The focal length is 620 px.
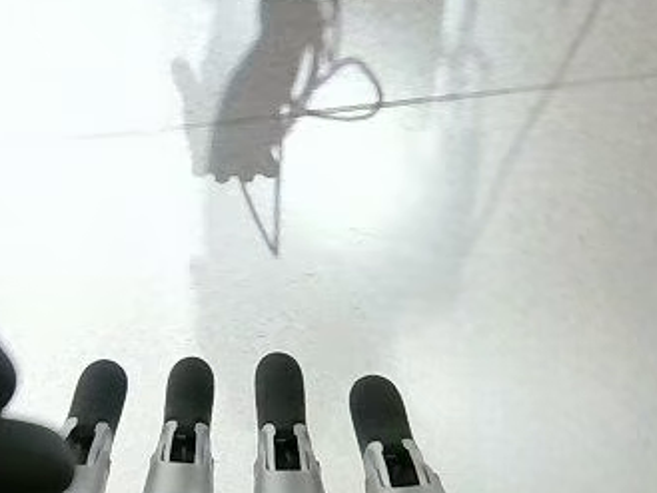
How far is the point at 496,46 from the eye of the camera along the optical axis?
2.031 ft

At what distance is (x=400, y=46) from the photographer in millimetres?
612

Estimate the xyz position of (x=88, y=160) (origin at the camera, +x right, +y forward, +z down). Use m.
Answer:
(-0.239, 0.596, -0.086)

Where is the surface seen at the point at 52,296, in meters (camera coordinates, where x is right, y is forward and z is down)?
(-0.290, 0.620, 0.053)

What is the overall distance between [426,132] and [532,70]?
0.10 m

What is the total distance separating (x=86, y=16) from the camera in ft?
1.87

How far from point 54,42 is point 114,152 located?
117 millimetres

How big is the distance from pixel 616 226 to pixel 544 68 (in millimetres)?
163

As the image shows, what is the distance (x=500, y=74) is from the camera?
625mm

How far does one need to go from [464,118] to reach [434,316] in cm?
19.5

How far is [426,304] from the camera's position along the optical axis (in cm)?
66.3

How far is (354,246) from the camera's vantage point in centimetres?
64.4

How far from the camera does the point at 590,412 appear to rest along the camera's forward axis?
69.7cm

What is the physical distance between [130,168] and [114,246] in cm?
8.3

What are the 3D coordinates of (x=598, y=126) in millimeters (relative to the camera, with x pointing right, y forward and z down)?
(236, 638, -108)

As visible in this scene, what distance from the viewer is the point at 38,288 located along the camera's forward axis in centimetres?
61.7

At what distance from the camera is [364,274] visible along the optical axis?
651 millimetres

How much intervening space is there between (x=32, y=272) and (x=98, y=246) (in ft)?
0.25
